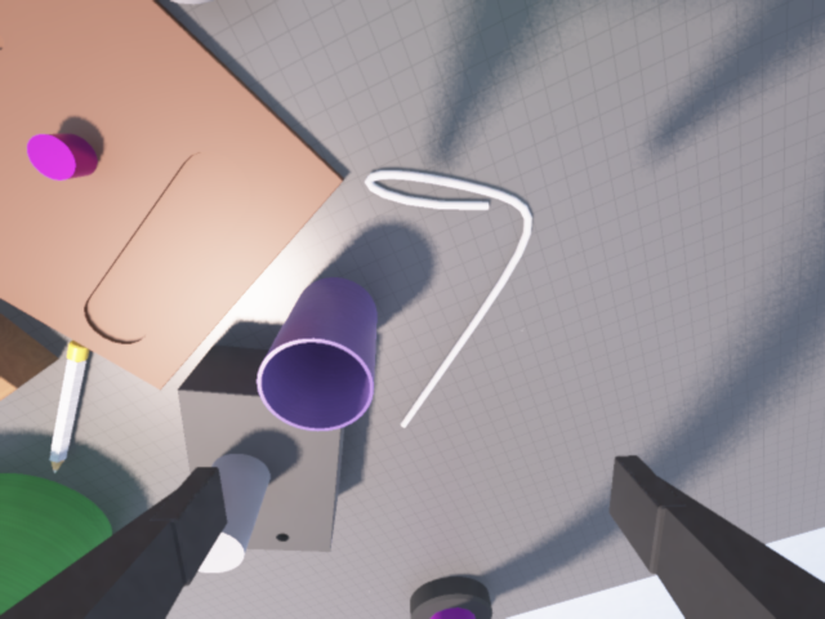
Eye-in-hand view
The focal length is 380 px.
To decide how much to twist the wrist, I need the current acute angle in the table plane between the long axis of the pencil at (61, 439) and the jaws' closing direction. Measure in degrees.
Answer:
60 deg
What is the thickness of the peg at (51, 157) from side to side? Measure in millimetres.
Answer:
21 millimetres
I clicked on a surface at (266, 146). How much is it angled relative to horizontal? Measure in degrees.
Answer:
0 deg
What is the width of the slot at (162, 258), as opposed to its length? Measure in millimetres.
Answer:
38 millimetres
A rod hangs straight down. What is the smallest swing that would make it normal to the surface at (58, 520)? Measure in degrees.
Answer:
82 deg
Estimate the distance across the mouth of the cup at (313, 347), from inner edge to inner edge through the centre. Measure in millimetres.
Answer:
54 millimetres
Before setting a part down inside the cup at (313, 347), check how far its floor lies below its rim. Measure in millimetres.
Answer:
77 millimetres
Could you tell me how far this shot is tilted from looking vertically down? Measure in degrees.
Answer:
26 deg
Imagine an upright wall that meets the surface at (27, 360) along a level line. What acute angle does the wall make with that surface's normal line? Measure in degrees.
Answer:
90 deg
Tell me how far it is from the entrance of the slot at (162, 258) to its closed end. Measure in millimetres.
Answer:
3 millimetres
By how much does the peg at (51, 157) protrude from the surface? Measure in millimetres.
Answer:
16 millimetres
